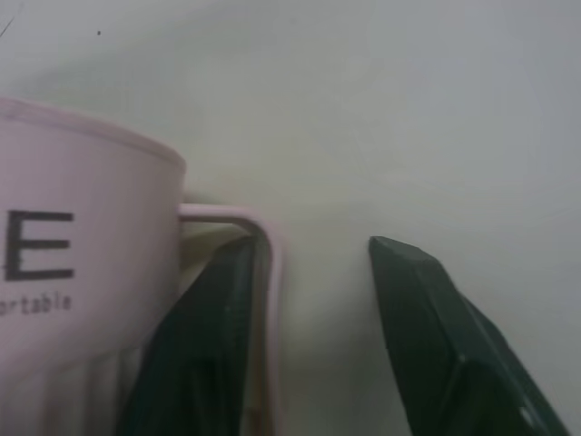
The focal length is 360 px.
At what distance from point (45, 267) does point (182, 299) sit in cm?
2.6

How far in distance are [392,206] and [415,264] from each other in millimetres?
23

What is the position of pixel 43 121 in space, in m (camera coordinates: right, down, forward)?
(-0.043, -0.017, 0.062)

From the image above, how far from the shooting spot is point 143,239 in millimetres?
76

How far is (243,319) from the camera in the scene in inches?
3.12

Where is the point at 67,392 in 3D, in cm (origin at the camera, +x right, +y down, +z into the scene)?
(-3.9, 3.1, 6.3)

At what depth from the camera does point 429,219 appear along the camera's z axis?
0.096 metres

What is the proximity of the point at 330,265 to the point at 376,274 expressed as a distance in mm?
12

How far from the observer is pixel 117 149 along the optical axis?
7.0 cm

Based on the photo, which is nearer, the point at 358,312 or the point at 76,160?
the point at 76,160

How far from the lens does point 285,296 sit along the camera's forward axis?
99mm

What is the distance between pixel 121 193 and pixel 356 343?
66mm

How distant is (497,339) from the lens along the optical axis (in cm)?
6.3

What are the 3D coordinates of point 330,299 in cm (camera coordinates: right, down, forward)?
(1.1, 2.2, 9.7)

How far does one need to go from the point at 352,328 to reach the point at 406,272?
21mm

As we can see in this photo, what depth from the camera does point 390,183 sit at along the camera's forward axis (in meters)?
0.102

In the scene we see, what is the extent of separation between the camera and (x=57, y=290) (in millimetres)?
62

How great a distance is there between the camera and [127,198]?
73 mm

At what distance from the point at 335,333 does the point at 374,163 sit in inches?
1.95

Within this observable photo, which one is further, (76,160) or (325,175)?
(325,175)
